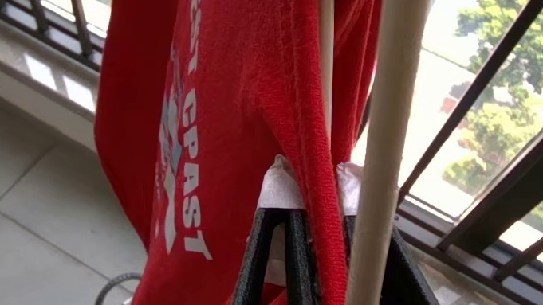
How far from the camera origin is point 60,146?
146.1 centimetres

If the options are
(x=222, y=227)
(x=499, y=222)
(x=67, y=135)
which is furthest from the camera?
(x=67, y=135)

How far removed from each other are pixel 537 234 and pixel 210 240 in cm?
90.8

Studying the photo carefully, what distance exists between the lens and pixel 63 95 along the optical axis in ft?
4.083

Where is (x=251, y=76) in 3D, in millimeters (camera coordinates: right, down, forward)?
(-4, -17, 120)

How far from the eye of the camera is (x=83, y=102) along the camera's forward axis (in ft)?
4.033

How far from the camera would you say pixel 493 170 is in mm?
887

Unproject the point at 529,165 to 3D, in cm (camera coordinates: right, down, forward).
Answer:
(38.7, 2.0, 76.8)

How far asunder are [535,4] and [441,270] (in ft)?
1.900

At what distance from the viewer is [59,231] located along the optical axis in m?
1.307

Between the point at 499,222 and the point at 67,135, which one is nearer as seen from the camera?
the point at 499,222

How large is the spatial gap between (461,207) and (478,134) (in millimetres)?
210

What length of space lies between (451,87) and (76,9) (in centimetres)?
90.1

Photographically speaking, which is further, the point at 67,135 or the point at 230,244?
the point at 67,135

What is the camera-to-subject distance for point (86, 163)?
1.430 m

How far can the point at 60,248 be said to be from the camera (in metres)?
1.280

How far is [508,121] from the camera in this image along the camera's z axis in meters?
0.794

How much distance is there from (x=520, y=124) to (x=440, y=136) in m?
0.119

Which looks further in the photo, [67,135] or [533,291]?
[67,135]

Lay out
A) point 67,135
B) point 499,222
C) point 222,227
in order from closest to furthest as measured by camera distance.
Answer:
point 222,227 < point 499,222 < point 67,135

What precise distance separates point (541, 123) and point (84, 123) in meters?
1.003

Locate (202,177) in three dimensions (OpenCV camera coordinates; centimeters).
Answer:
(-2.2, 0.8, 16.8)

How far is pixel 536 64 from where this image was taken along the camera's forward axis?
0.701m
